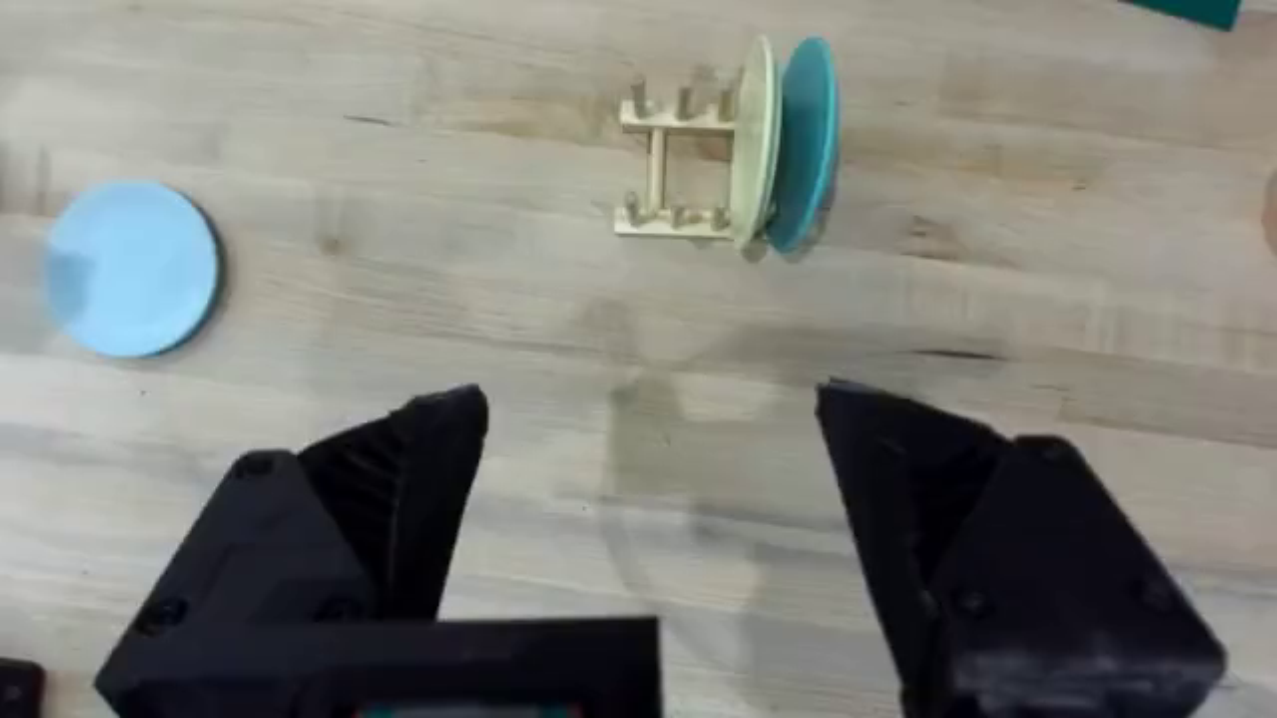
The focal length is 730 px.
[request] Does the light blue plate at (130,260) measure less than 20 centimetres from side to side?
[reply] Yes.
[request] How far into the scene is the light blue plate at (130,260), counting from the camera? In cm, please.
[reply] 47.3 centimetres.
